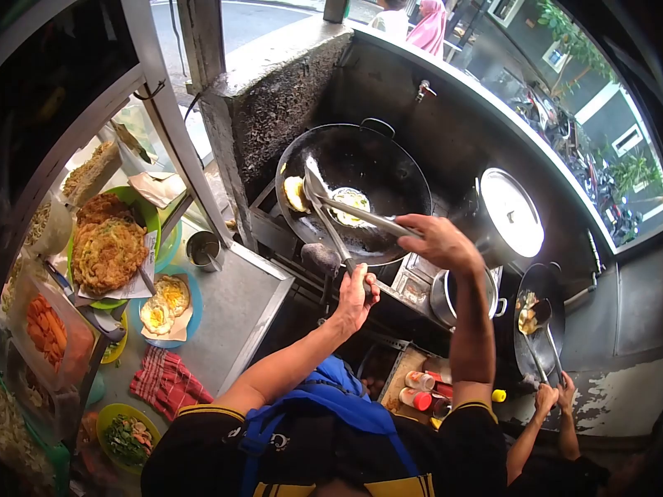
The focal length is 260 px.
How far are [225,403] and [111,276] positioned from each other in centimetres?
26.7

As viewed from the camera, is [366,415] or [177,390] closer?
[366,415]

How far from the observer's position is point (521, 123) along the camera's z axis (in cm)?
60.3

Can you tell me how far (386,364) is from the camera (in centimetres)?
87.7

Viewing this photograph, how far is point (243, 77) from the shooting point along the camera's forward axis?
1.407ft

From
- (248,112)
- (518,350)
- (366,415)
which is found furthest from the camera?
(518,350)

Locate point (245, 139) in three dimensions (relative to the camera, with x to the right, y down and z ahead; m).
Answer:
(-0.200, -0.263, 0.545)

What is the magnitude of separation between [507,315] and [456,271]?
2.687ft

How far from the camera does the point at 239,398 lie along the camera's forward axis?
33.2 cm

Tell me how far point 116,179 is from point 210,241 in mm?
327

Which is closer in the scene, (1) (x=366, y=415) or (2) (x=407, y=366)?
(1) (x=366, y=415)

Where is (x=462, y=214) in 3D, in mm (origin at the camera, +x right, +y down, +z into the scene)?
(449, -117, 784)

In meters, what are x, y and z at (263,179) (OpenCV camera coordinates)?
(-0.211, -0.218, 0.757)

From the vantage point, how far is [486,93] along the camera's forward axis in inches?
24.08

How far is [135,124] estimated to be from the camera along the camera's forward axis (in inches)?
11.85

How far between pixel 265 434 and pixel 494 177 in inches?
35.82

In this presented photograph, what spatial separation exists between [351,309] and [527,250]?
624 millimetres

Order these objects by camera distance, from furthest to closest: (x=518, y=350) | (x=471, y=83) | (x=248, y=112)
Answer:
1. (x=518, y=350)
2. (x=471, y=83)
3. (x=248, y=112)

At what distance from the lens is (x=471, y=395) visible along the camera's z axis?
0.895ft

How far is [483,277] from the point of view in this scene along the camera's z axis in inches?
12.15

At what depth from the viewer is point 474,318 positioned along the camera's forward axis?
0.306 metres

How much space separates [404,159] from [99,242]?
85.8 centimetres

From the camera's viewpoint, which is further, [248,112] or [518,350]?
[518,350]
